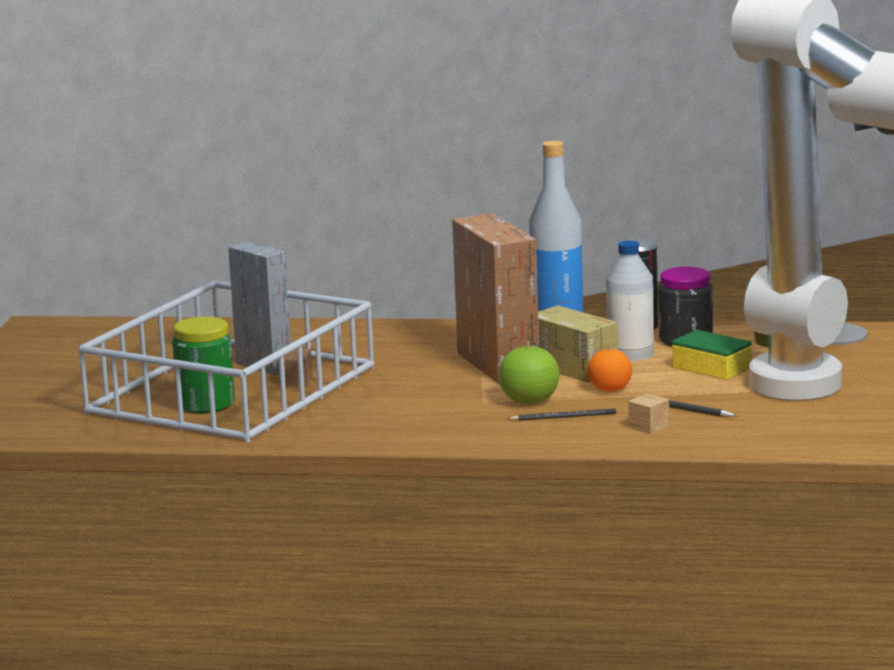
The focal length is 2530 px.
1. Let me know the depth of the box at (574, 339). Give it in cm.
I'd estimate 356 cm.
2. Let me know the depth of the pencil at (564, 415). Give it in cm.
I'd estimate 343 cm.
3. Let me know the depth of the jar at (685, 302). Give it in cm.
I'd estimate 366 cm.
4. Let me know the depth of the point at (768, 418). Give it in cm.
I'd estimate 340 cm.
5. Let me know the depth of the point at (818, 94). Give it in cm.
I'd estimate 722 cm.
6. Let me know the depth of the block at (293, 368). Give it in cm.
I'd estimate 359 cm.
